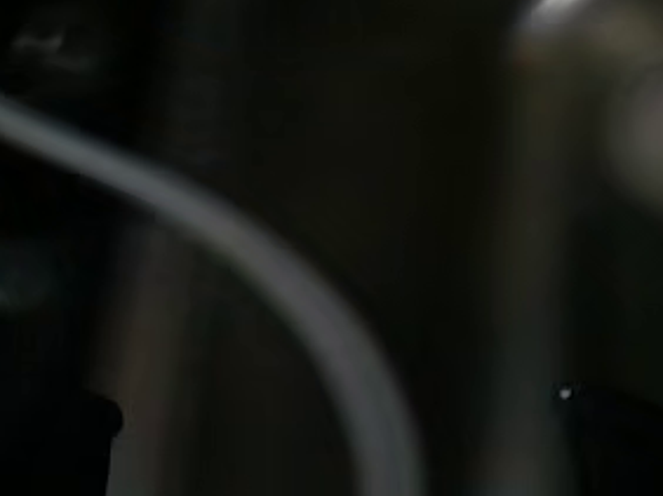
- Is the gap between the camera and the spot at pixel (x=650, y=243) smaller than 0.8 m? Yes or no?
- Yes.
- In this picture, how far from the camera is the spot at pixel (x=534, y=151)?
- It's roughly 0.480 m from the lens.
- Tell me how far into the scene the spot at pixel (x=499, y=248) sits, measured from the camera.
- Estimated at 0.465 m.
- Please compute the straight-line distance between the spot at pixel (x=459, y=186) and the spot at pixel (x=534, y=151).
- Roughly 0.041 m in a straight line.
- Depth of the spot at pixel (x=483, y=332) from the viewer?
- Roughly 0.450 m from the viewpoint.
- I want to know how far the spot at pixel (x=466, y=135) is from the camera.
- 0.481 m or so.
- Please report the distance between the lens and the spot at pixel (x=459, y=186).
- About 0.473 m from the camera.
- Could you estimate how far the spot at pixel (x=492, y=31) is from the camera?
- Estimated at 0.494 m.
